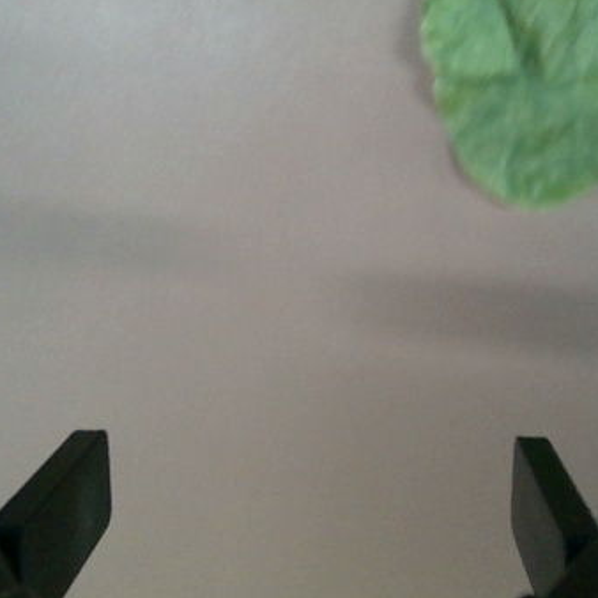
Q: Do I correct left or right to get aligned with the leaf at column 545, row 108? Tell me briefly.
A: From the hand's current position, the leaf at column 545, row 108 is to the right.
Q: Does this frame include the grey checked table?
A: No
